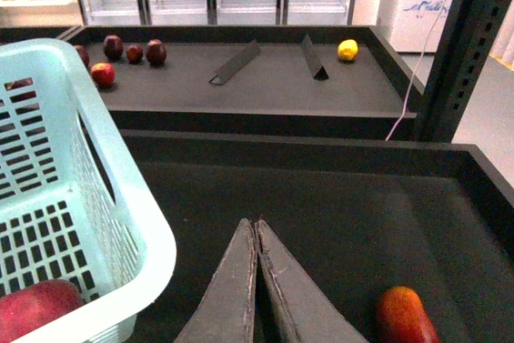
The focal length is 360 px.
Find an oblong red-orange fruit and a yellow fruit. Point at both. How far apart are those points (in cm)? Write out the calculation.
Oblong red-orange fruit: pixel (407, 325), depth ≈ 44.7 cm
Yellow fruit: pixel (347, 50), depth ≈ 125.8 cm
Difference in the image plane ≈ 60.5 cm
Depth difference = 125.8 − 44.7 = 81.1 cm
Distance = √(difference in the image plane² + depth difference²) = √(60.5² + 81.1²) = 101.2 cm
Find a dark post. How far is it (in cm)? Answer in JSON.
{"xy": [468, 30], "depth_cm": 62.6}
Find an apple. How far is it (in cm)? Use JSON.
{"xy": [27, 312], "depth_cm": 30.3}
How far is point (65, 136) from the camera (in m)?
0.421
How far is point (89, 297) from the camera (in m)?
0.372
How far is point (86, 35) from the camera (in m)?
1.486
